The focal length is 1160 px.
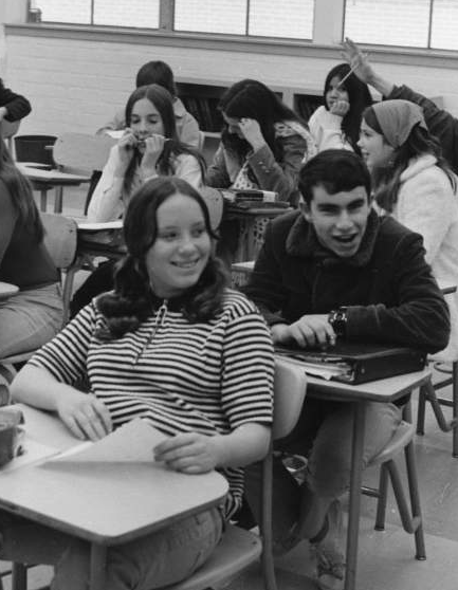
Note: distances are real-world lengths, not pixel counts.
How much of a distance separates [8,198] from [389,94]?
96.4 inches

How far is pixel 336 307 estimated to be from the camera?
9.21ft

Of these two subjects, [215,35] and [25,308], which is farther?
[215,35]

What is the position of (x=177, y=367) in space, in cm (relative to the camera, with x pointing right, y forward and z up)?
(-10, 223, -14)

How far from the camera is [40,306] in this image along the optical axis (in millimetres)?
3678

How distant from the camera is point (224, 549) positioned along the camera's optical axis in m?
2.15

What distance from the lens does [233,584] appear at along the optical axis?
2.93 meters

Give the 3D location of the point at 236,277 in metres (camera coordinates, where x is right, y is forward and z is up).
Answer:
(0.03, 4.53, 0.07)

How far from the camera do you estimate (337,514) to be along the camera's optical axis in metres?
2.87

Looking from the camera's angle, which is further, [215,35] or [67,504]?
[215,35]

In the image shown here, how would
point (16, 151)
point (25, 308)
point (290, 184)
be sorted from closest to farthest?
point (25, 308) → point (290, 184) → point (16, 151)

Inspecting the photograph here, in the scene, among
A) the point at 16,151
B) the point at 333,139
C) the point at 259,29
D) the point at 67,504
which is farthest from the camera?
the point at 259,29

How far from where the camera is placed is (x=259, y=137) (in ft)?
17.5

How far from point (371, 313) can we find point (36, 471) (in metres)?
1.04

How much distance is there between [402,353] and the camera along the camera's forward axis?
253 centimetres

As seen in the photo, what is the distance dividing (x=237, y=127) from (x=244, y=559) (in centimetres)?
353

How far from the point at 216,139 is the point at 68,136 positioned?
3.05 meters

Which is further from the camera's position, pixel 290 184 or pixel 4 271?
pixel 290 184

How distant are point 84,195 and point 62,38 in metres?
1.62

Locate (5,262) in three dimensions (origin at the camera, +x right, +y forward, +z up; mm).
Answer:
(-714, 3697, 103)

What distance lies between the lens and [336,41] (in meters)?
8.68

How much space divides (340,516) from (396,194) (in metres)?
1.29

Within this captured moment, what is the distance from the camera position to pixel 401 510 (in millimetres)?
3026
